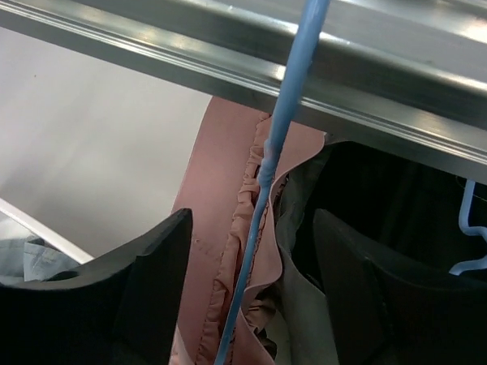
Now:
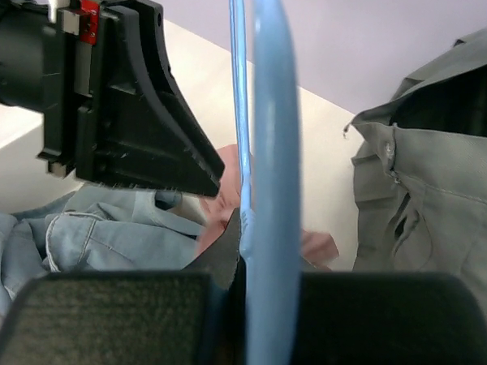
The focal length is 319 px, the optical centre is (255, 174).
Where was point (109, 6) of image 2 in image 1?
moved
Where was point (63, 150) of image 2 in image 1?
out of view
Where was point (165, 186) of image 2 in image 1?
moved
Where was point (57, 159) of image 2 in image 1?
moved
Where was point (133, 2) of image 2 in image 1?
moved
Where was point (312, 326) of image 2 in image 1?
on the gripper
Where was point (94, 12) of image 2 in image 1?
moved
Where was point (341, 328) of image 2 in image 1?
on the gripper
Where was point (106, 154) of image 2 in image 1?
out of view
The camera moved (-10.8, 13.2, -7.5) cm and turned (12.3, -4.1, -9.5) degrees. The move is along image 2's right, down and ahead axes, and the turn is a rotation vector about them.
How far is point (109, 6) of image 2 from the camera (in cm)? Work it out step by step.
Match in image 1: it moved, so can't triangulate
Depth ≈ 15.2 cm
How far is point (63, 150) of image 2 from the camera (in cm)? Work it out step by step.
Match in image 1: out of view, so can't triangulate
Depth ≈ 17.6 cm
